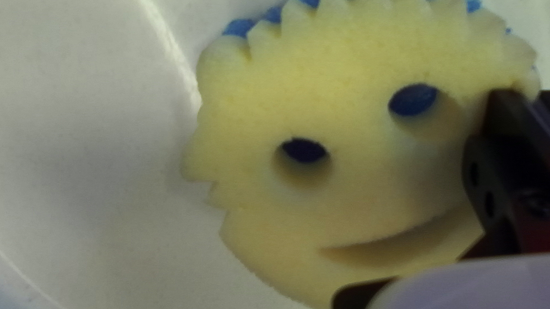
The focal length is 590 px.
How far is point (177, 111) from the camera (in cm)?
20.2
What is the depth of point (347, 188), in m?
0.168
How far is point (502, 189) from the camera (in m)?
0.124
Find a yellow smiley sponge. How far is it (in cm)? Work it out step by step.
Pixel: (344, 89)
Edges: (209, 199), (535, 58)
Size in the image = √((535 - 209)² + (199 - 58)²) = 355 px
Actual size ≈ 9.7 cm
Distance from the camera = focal length × actual size / size in the image = 590 × 9.7 / 355 = 16.1 cm
